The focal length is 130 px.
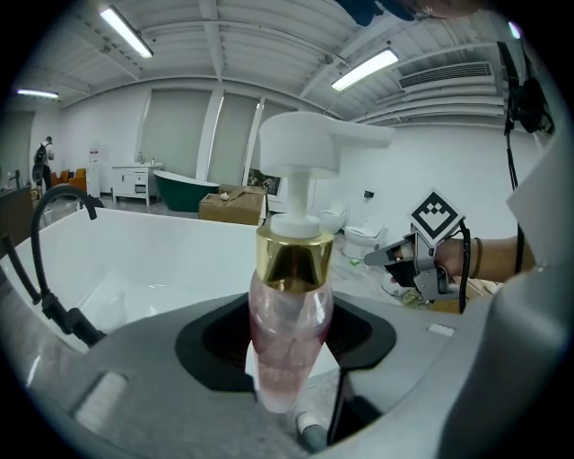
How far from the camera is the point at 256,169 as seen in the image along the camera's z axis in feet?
9.63

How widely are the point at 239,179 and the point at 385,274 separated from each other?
3.19 m

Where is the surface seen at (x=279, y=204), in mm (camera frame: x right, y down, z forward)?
(-169, -516, 3265)

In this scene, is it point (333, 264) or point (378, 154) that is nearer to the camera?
point (333, 264)

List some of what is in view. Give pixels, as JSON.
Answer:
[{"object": "bottle", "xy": [290, 301]}]

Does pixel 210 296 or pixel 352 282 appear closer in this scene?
pixel 210 296

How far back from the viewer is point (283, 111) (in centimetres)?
258.8

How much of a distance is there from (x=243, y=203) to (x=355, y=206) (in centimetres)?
244.0

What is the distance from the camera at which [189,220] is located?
680mm

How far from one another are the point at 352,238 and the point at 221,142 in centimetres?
316.7

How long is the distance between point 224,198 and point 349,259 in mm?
2018

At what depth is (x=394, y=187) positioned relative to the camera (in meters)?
1.99

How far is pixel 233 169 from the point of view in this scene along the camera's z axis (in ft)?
9.16

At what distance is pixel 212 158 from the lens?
2.56 meters

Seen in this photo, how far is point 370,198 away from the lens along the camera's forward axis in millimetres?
2471

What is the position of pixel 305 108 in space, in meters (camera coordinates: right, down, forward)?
(0.447, -2.770, 2.566)

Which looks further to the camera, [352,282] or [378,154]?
[378,154]

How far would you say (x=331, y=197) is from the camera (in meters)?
3.56
